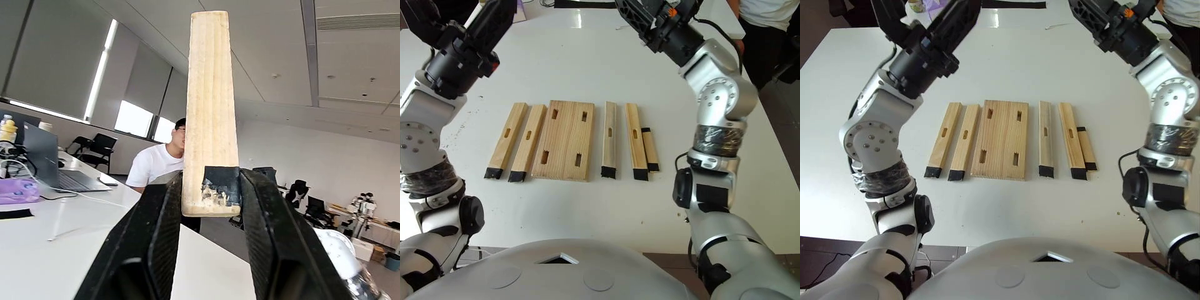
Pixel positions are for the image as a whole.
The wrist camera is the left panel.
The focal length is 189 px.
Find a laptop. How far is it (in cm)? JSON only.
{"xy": [53, 157], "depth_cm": 75.4}
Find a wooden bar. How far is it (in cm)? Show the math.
Position in the image: (210, 94)
Endpoints: (186, 113), (234, 113)
Apparent size = 234 − 186 = 48 px
Physical size ≈ 2.8 cm
Depth = focal length × physical size ÷ apparent size = 189 × 2.8 ÷ 48 = 11.0 cm
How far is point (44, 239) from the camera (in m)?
0.485
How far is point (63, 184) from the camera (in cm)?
84.9
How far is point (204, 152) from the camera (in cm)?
10.1
